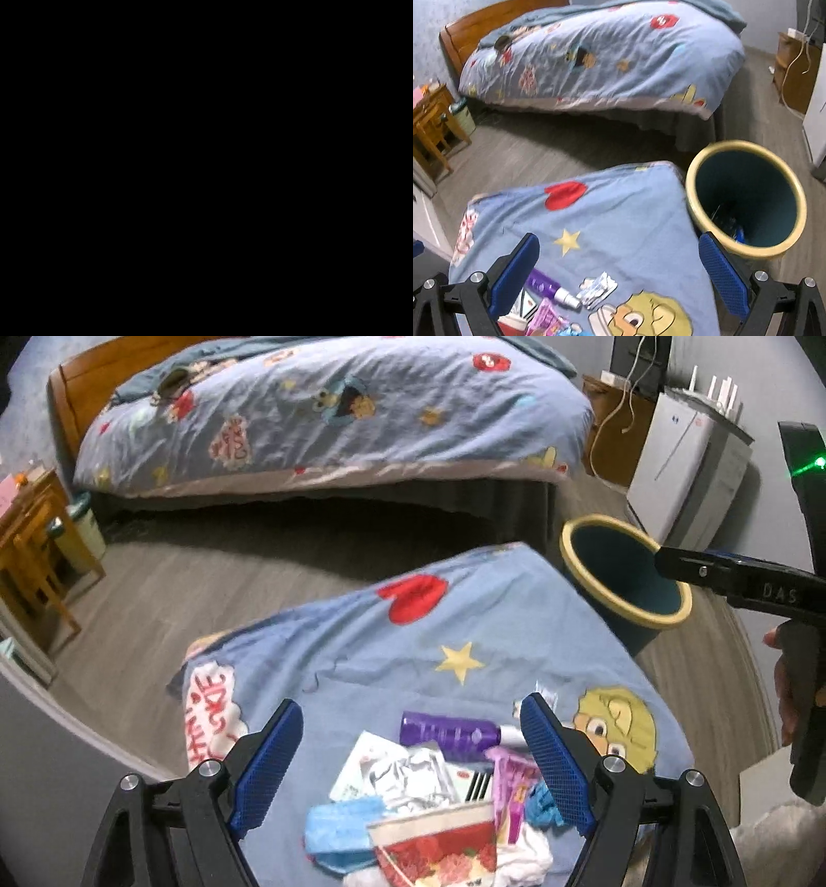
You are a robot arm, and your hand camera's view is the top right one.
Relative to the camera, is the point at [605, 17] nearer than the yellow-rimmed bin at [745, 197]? No.
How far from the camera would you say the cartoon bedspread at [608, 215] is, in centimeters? Depth: 34.6 centimeters.
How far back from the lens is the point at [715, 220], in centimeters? It's about 44.0 centimeters away.
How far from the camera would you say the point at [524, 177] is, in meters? About 0.801 meters.
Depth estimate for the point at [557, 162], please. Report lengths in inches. Roughly 32.8 inches.
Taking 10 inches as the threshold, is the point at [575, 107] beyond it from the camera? Yes.
